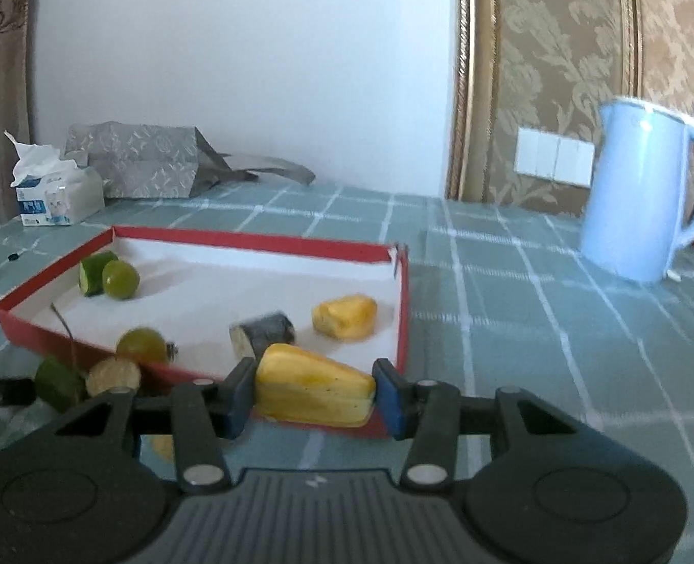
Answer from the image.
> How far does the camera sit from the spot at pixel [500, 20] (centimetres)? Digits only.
54.3
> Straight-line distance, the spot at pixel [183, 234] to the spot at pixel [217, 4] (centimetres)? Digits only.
67.4
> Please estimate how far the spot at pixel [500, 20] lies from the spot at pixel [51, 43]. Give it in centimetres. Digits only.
123.1
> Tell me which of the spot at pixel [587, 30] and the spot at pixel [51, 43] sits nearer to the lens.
spot at pixel [587, 30]
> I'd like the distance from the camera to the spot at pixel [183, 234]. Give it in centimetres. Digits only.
36.7
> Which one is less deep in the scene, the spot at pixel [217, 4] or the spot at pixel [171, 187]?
spot at pixel [171, 187]
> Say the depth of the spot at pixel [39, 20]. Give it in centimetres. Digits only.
68.9
